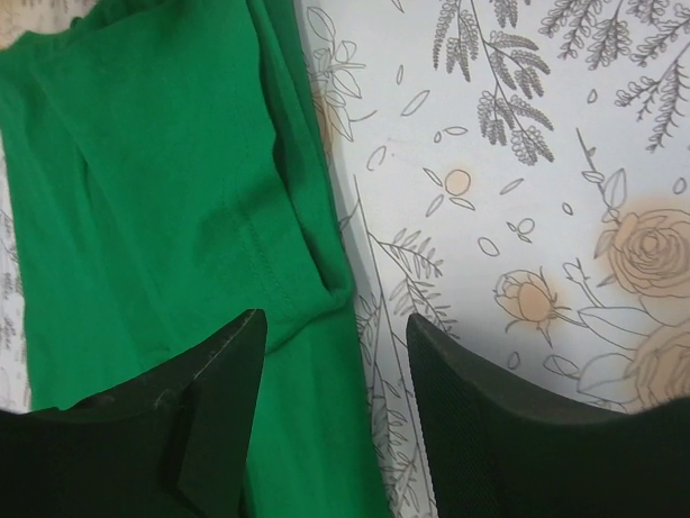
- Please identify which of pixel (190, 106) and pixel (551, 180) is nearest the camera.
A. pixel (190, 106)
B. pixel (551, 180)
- B.
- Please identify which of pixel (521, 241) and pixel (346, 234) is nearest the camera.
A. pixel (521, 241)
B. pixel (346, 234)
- A.
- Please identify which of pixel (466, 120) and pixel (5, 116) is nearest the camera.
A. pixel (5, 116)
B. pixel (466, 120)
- B.
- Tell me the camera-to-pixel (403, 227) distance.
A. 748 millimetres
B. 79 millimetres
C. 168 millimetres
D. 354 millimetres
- C.
